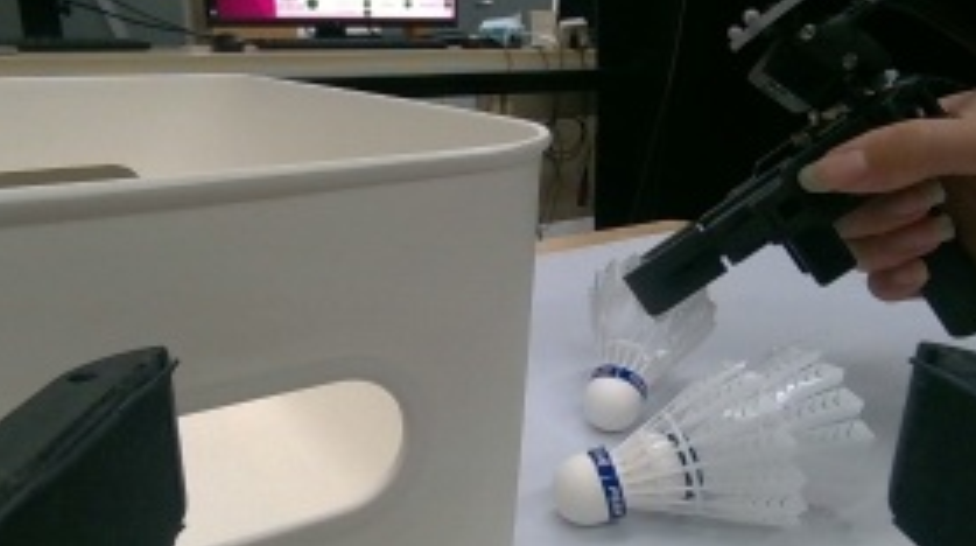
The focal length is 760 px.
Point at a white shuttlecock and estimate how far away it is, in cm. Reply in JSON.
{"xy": [704, 460], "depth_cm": 26.4}
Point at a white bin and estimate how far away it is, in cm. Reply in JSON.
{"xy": [309, 246], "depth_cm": 12.1}
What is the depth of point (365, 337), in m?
0.13
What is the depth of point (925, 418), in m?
0.09
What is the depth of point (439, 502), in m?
0.15
